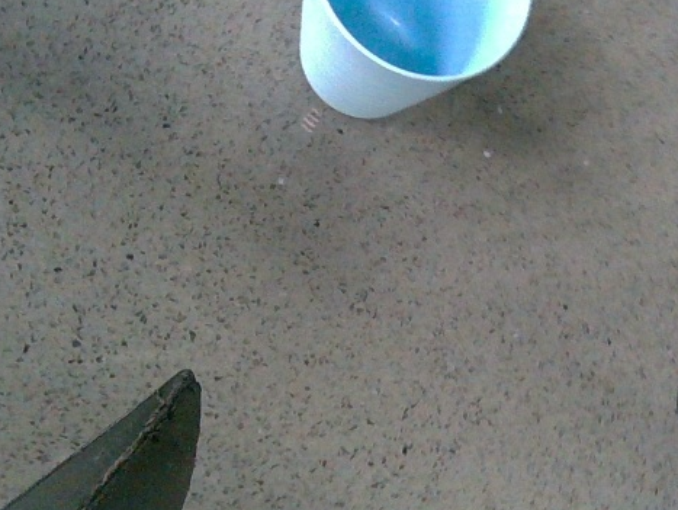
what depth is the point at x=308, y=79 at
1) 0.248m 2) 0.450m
1
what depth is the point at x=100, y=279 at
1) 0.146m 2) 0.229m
2
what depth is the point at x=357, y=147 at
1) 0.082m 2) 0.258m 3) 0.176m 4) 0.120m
2
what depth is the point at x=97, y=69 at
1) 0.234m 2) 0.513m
1
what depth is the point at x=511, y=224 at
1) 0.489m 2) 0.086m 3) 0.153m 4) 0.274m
4
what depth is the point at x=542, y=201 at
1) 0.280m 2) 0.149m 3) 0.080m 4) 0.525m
1
